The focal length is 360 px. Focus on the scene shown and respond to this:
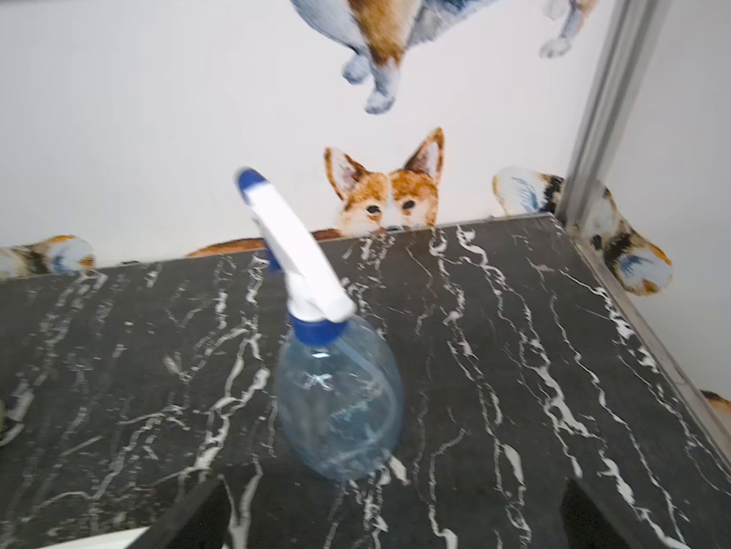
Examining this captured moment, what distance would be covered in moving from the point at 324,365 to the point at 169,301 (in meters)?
0.294

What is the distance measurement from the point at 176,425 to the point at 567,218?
49.2 centimetres

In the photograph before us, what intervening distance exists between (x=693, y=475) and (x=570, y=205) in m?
0.317

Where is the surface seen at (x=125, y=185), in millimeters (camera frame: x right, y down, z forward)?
(-289, -100, 473)

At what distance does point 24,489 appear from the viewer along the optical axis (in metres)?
0.297

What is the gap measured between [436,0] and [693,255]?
32.7 cm

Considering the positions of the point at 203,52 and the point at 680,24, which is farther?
the point at 203,52

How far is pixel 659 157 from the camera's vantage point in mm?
330

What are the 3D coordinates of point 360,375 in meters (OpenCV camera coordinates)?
(-0.002, 0.058, 0.218)

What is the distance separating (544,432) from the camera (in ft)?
0.874

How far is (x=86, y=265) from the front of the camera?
1.760ft

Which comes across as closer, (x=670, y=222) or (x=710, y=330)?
(x=710, y=330)

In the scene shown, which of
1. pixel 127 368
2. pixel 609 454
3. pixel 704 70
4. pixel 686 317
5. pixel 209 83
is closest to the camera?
pixel 609 454

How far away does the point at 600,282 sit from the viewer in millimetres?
370

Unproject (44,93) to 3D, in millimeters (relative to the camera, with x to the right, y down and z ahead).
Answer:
(-327, -172, 411)

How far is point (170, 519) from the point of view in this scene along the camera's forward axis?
3.08 inches

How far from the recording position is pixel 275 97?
407 millimetres

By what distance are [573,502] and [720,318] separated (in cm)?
31.3

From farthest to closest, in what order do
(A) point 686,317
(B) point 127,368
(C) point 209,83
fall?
(C) point 209,83 → (B) point 127,368 → (A) point 686,317

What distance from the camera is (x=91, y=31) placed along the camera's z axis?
37.6 centimetres

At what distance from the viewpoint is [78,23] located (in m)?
0.372

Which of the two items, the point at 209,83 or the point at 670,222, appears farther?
the point at 209,83

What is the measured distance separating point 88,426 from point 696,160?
572 mm
